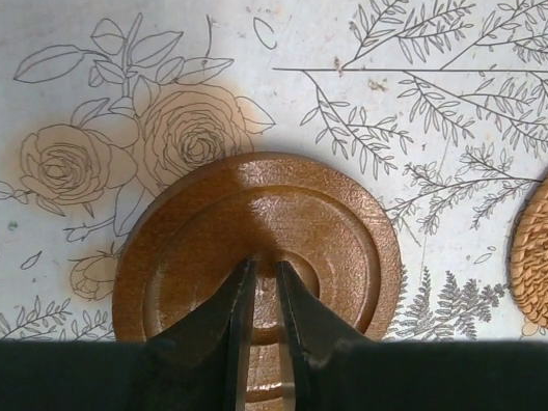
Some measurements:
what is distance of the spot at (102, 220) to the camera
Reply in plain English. It's about 13 centimetres away.
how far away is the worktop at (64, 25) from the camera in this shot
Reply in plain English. It's about 12 centimetres away.
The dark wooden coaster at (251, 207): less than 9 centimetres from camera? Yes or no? no
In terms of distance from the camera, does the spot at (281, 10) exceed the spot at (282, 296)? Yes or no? yes
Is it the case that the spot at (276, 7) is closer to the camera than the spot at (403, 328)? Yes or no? yes
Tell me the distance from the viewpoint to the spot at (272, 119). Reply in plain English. 14 centimetres from the camera.
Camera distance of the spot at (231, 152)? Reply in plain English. Looks like 14 centimetres.
